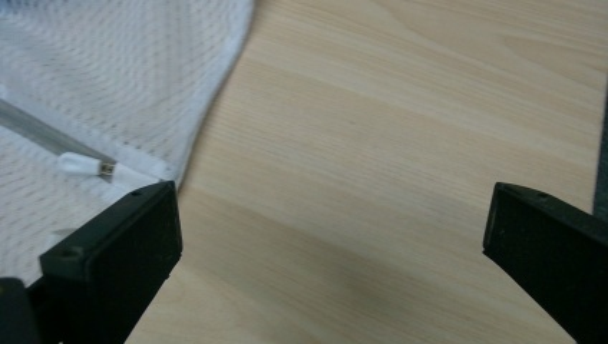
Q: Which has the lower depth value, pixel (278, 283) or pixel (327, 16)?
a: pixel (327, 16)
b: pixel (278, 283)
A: b
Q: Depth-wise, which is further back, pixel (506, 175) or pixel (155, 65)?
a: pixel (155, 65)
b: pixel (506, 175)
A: a
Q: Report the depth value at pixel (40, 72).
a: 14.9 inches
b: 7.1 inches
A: b
